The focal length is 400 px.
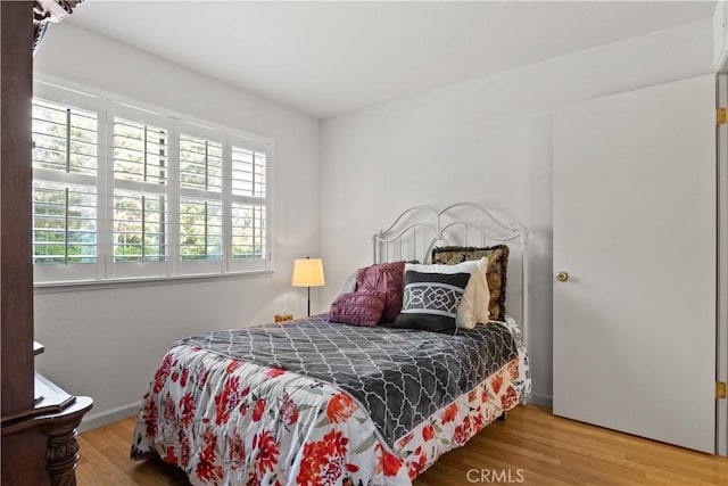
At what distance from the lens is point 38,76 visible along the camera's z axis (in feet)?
7.81

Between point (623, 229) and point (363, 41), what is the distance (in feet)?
6.89

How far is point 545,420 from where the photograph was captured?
2.74m

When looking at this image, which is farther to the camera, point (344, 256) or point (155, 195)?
point (344, 256)

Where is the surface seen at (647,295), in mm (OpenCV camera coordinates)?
(1754, 323, 2502)

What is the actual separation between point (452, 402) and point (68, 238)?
96.6 inches

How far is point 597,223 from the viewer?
268 centimetres

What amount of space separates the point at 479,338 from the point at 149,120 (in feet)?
8.89

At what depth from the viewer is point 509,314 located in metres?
3.13

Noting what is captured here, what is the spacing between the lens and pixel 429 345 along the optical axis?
2.17 m

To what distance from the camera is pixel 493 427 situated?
103 inches

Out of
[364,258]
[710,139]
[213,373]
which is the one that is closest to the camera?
[213,373]

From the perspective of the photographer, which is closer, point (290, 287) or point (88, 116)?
point (88, 116)

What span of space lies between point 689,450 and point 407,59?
308 cm

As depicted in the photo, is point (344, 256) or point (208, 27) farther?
point (344, 256)

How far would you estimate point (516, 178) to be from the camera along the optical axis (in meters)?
3.14

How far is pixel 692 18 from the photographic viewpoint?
8.13 feet

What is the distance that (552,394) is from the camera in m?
2.95

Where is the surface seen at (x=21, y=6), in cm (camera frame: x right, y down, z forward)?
(-60, -41, 71)

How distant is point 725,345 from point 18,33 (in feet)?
10.6

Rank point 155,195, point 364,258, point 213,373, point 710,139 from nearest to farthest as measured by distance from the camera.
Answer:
point 213,373
point 710,139
point 155,195
point 364,258

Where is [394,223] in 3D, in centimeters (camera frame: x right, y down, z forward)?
(28, -18, 378)

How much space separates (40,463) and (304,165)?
367 cm
